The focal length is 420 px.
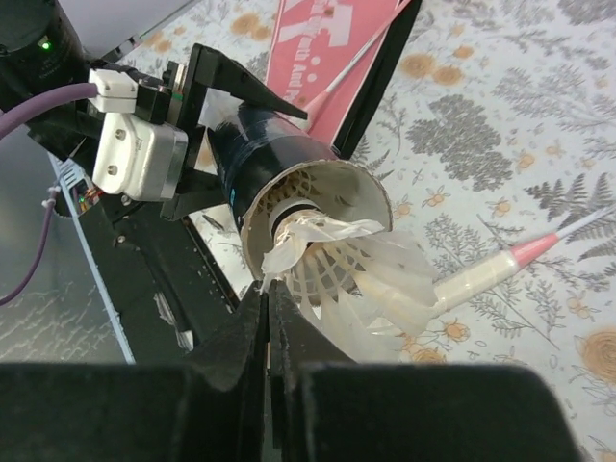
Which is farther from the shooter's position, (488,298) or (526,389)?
(488,298)

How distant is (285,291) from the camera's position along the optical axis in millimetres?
125

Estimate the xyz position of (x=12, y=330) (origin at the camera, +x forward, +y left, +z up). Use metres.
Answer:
(0.489, 0.374, -0.126)

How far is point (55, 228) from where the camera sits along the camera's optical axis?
0.543 m

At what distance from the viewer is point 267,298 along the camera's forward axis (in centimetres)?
12.1

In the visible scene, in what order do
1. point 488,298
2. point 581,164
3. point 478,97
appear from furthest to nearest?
point 478,97
point 581,164
point 488,298

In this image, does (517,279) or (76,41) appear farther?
(517,279)

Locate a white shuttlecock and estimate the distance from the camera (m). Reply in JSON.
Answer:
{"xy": [350, 274], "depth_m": 0.172}

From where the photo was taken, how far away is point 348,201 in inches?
7.48

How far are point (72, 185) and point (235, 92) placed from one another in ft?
1.338

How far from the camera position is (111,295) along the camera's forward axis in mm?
477

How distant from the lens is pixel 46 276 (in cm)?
51.2

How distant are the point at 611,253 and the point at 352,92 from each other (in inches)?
12.04

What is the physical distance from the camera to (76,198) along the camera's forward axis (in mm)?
559

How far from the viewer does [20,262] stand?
53.4 cm

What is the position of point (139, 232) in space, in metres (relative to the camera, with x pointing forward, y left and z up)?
(0.508, 0.214, -0.002)

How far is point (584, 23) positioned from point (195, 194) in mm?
485

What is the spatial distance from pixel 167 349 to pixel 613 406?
1.302 feet
